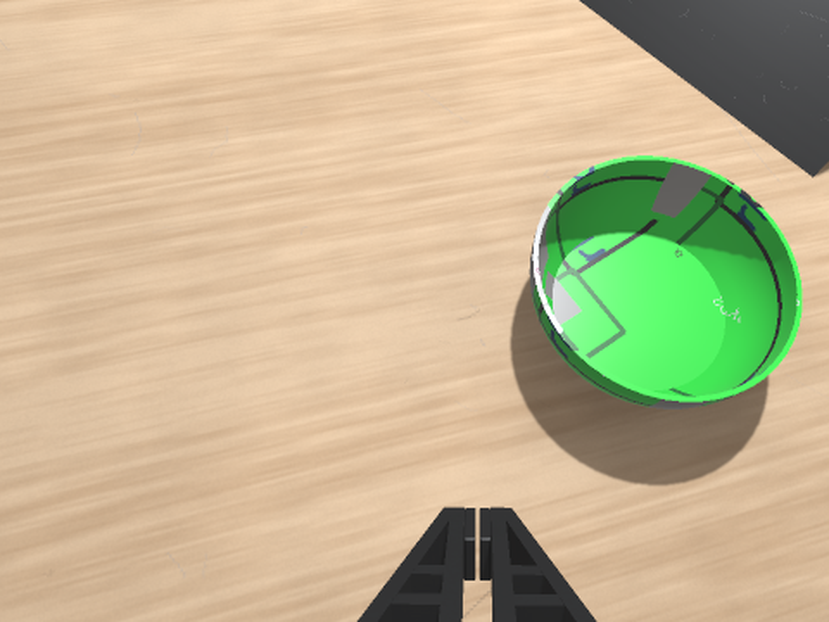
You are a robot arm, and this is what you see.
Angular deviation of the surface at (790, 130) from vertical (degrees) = 53 deg
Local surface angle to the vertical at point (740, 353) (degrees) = 31 deg
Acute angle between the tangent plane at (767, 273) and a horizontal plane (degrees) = 77 deg
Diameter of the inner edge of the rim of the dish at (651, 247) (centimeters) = 8 centimetres
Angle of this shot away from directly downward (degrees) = 24 deg
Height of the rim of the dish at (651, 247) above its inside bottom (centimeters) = 3 centimetres
